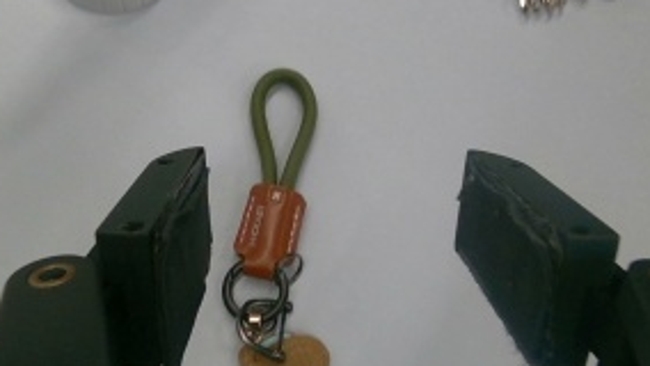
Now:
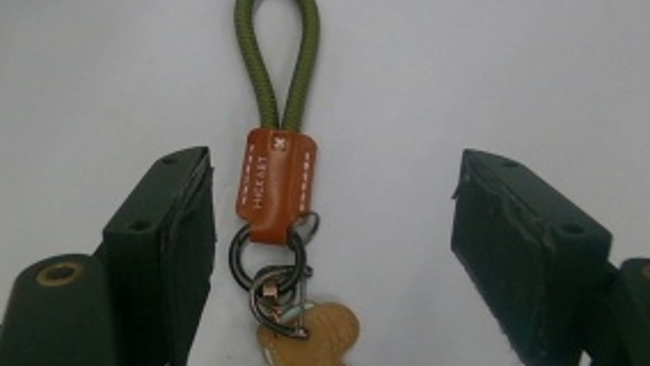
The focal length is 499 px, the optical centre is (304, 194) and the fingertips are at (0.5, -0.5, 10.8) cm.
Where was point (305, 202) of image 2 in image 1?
[292, 246]
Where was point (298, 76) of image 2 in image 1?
[297, 147]
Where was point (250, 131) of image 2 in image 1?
[253, 185]
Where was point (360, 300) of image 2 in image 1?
[333, 336]
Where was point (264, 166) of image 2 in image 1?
[262, 213]
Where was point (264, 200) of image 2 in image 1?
[259, 239]
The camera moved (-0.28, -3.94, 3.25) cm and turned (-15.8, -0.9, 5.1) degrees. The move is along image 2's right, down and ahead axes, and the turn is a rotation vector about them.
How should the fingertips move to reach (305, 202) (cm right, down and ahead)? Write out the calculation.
Match in image 1: (292, 246)
Lens distortion: small
Corrected for the turn = (292, 246) rotated by (15.8, 0.9, -5.1) degrees = (298, 108)
Disparity in y = 108 − 202 = -94 px
Pixels from centre = 108 − 194 = -86 px
Depth = (focal length × move down − pixels from centre × move ahead) / disparity = (499 × (-3.94) − (-86) × 3.25) / (-94) = (-1966.06 − (-279.5)) / (-94) = -1686.56 / (-94) = 17.9 cm
Right of the camera = (x − centre x) × depth / focal length = (305 − 304) × 17.9 / 499 = 0.0 cm
Down from the camera = (y − centre y) × depth / focal length = (202 − 194) × 17.9 / 499 = 0.3 cm
From the fingertips = (right, down, depth) − fingertips = (0.0, 0.3, 17.9) − (0.5, -0.5, 10.8) = (-0.5, 0.8, 7.1) cm
Between the fingers? no
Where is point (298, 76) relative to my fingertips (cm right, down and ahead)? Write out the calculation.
Match in image 1: (297, 147)
Lens distortion: small
Corrected for the turn = (297, 147) rotated by (15.8, 0.9, -5.1) degrees = (294, 1)
Disparity in y = 1 − 76 = -75 px
Pixels from centre = 1 − 194 = -193 px
Depth = (focal length × move down − pixels from centre × move ahead) / disparity = (499 × (-3.94) − (-193) × 3.25) / (-75) = (-1966.06 − (-627.25)) / (-75) = -1338.81 / (-75) = 17.9 cm
Right of the camera = (x − centre x) × depth / focal length = (298 − 304) × 17.9 / 499 = -0.2 cm
Down from the camera = (y − centre y) × depth / focal length = (76 − 194) × 17.9 / 499 = -4.2 cm
From the fingertips = (right, down, depth) − fingertips = (-0.2, -4.2, 17.9) − (0.5, -0.5, 10.8) = (-0.7, -3.7, 7.1) cm
Between the fingers? no
